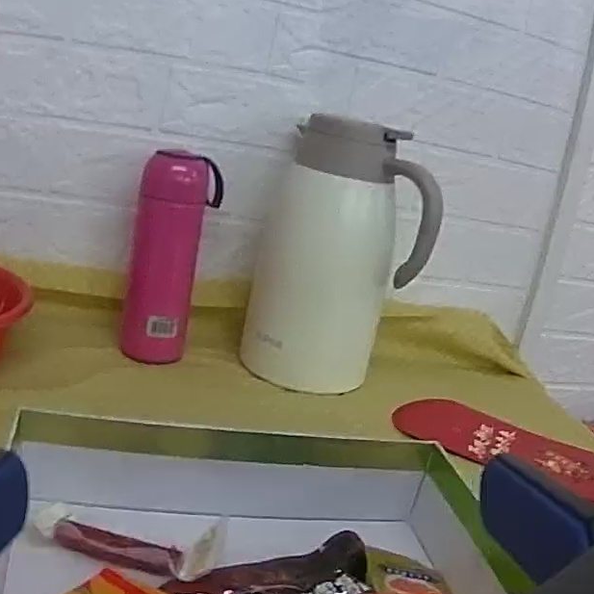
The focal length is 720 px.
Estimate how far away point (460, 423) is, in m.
0.66
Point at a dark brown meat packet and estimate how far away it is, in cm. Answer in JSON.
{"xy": [291, 592], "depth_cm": 37.4}
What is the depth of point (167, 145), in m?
0.70
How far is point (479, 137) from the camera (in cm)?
78.0
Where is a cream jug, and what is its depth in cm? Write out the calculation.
Position in the image: (324, 261)
Endpoints: (293, 391), (387, 126)
Apparent size = √((387 − 293)² + (391 − 126)²) = 281 px
Actual size ≈ 26.5 cm
Distance = focal length × actual size ÷ apparent size = 720 × 26.5 ÷ 281 = 67.9 cm
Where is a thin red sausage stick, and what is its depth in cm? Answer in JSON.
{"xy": [114, 540], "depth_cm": 39.8}
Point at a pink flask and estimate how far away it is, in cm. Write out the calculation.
Position in the image: (163, 261)
Endpoints: (138, 361), (189, 153)
Apparent size = √((189 − 138)² + (361 − 153)²) = 214 px
Actual size ≈ 20.2 cm
Distance = focal length × actual size ÷ apparent size = 720 × 20.2 ÷ 214 = 68.0 cm
